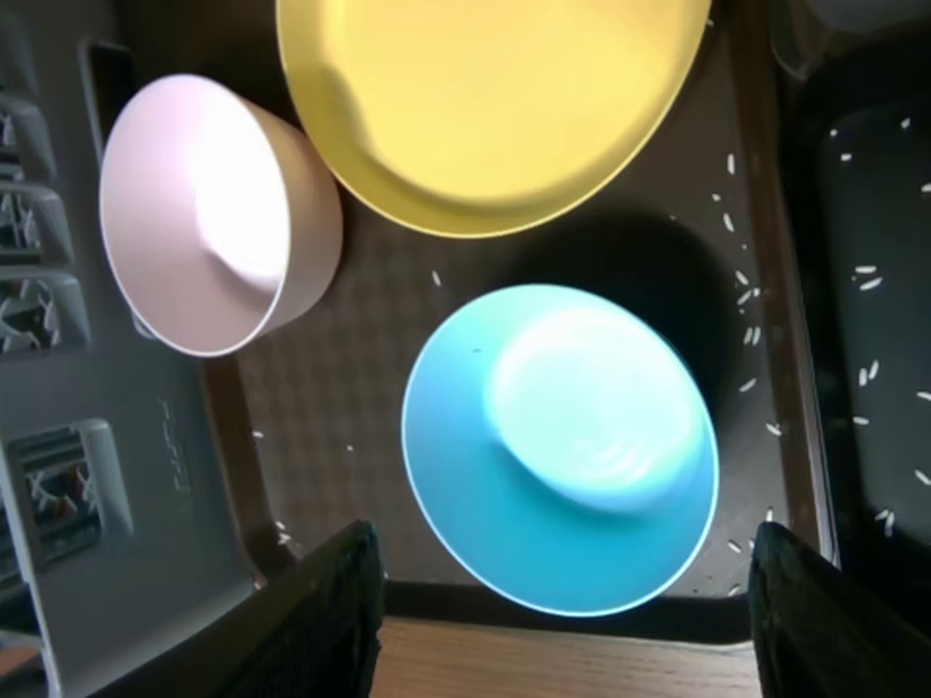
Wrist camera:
* **width of the light blue bowl near (x=578, y=536) in scene (cm):** 12.1
* **the light blue bowl near (x=578, y=536) camera distance (cm):** 25.5
* **depth of the yellow plate near (x=483, y=105) (cm):** 25.6
